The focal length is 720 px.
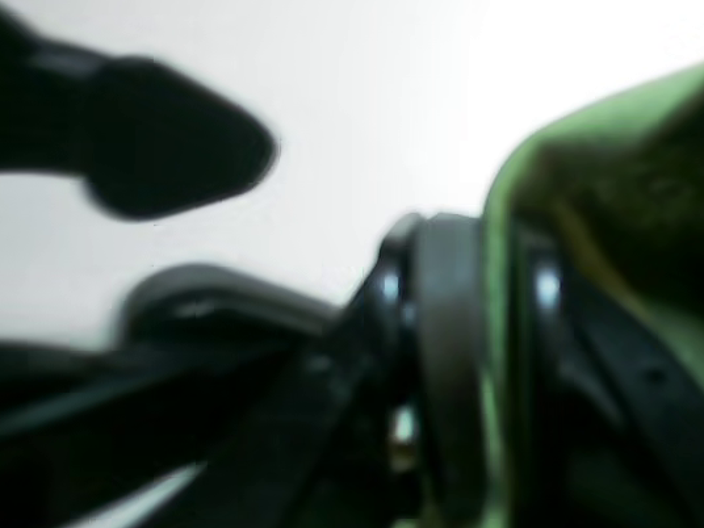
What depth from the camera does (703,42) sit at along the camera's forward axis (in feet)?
0.71

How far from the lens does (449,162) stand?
22.7 cm

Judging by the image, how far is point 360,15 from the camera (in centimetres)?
25.8

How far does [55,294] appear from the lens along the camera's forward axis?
251 millimetres

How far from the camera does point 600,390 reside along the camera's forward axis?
0.08m

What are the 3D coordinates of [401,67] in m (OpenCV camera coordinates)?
(0.018, -0.065, 0.245)

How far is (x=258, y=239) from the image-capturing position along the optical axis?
9.38 inches

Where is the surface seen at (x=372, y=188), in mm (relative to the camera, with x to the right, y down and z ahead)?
(8, -23, 232)

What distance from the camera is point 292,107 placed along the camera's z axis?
0.25 m

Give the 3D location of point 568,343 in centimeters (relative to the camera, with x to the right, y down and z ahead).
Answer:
(2.8, 1.0, 8.8)

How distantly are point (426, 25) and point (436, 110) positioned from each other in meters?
0.03

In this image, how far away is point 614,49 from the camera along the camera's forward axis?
224 millimetres

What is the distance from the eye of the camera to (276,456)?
73 mm
